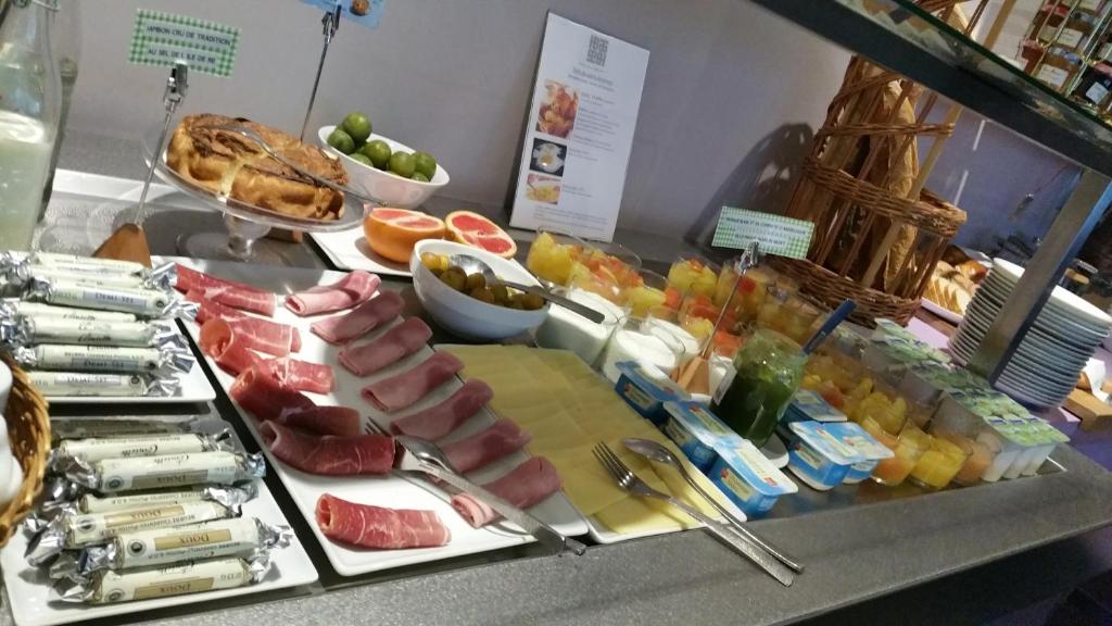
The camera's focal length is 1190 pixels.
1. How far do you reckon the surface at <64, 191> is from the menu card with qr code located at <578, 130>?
approx 72.0 centimetres
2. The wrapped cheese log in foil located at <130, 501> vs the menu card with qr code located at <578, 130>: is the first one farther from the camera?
No.
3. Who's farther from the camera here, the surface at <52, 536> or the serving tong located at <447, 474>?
the serving tong located at <447, 474>
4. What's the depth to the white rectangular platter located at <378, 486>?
Roughly 96.2 centimetres from the viewpoint.
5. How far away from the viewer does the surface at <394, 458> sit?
Roughly 99.0 centimetres from the viewpoint.
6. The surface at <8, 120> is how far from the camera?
Roughly 97.7 centimetres from the viewpoint.
